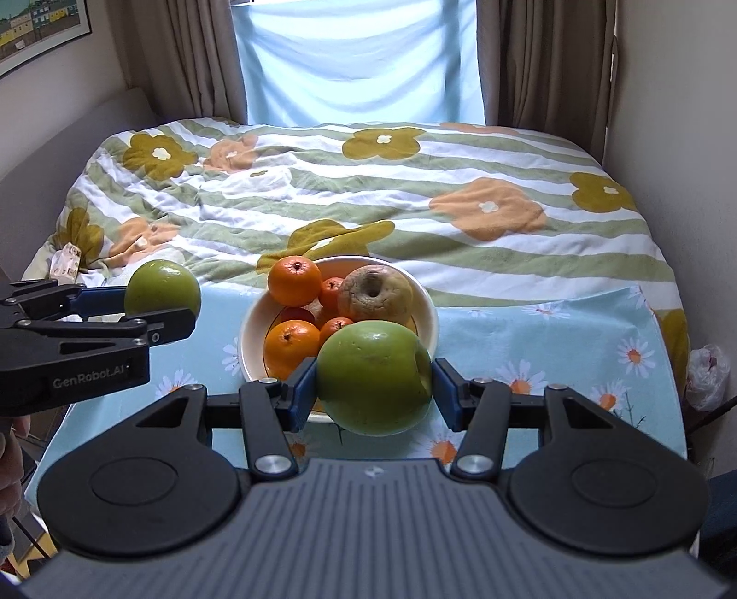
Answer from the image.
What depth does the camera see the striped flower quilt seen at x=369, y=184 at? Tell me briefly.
Close to 915 millimetres.

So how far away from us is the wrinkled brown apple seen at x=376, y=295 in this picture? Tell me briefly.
Roughly 321 millimetres from the viewpoint.

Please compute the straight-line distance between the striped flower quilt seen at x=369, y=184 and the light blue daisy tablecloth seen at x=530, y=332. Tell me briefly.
The distance is about 683 millimetres.

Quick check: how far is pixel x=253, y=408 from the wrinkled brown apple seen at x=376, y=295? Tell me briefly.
Close to 243 millimetres.

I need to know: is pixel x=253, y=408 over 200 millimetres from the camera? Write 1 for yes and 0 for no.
0

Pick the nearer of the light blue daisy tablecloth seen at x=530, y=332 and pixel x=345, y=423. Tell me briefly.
Looks like pixel x=345, y=423.

